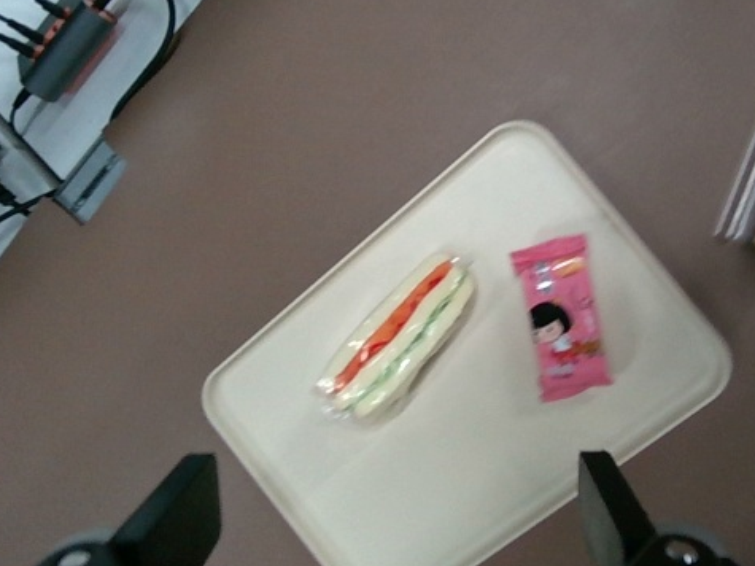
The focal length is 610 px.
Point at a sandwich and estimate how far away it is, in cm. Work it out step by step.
Location: (399, 336)
Edges: (340, 413), (461, 261)
Span in pixels = √((461 - 340)² + (413 - 261)²) = 194 px
Real span ≈ 16.7 cm
Distance from the camera = focal length · real span / span in pixels = 610 · 16.7 / 194 = 52.5 cm
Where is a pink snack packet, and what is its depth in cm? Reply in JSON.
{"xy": [561, 318], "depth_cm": 45.2}
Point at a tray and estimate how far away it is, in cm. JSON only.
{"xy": [452, 503], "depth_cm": 51.3}
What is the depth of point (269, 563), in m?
0.547
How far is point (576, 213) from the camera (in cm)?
48.0
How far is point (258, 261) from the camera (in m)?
0.531
